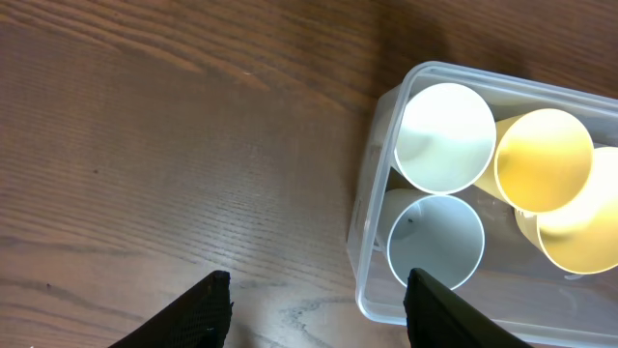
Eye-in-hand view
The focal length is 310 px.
Is the point at (498, 151) less than 0.5 m away from where the picture was taken?
=> Yes
Which one is less deep in the scene, the point at (374, 206) or the point at (568, 61)?
=> The point at (374, 206)
The point at (186, 301) is how far from the camera? Use meters.
=> Approximately 0.074 m
Compute the depth of the point at (446, 42) in camera coordinates. Use meters.
=> Approximately 0.299 m
Find the distance between the point at (303, 279) and the camera. Use meters.
=> Approximately 0.322 m
